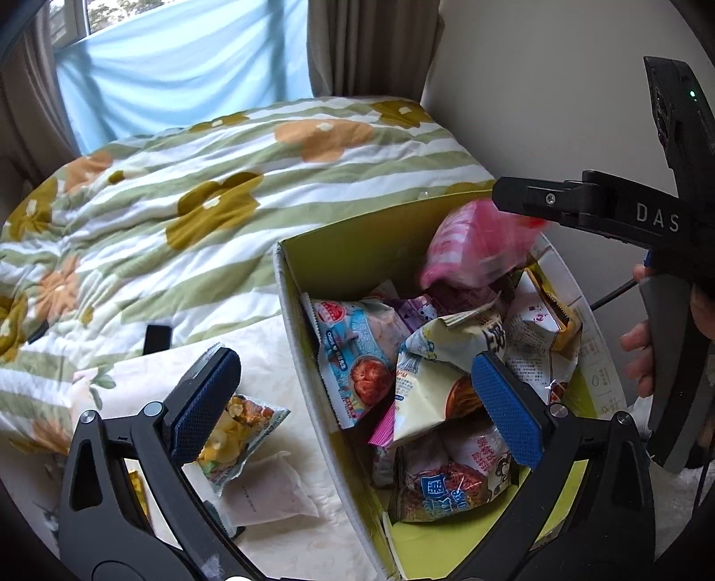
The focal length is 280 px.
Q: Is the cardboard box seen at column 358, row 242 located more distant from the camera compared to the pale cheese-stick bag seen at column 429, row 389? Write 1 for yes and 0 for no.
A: 1
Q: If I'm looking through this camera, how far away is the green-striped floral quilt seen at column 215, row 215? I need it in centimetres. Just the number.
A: 60.8
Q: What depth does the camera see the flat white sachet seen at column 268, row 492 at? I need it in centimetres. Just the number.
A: 19.0
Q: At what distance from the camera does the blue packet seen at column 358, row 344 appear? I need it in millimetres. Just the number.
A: 223
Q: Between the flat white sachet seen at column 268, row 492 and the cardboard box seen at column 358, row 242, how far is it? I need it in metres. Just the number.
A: 0.259
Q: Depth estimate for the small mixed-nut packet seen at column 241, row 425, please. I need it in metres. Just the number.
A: 0.201
